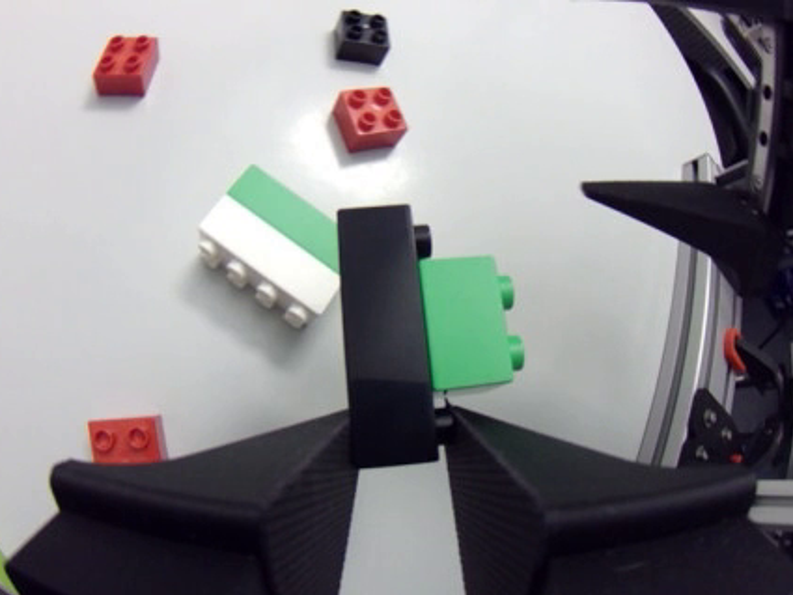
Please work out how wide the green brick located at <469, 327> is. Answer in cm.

approximately 2.1 cm

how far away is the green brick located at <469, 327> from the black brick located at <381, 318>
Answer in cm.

approximately 2.3 cm

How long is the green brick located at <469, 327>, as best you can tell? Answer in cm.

approximately 3.5 cm

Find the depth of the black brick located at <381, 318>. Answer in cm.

approximately 11.0 cm

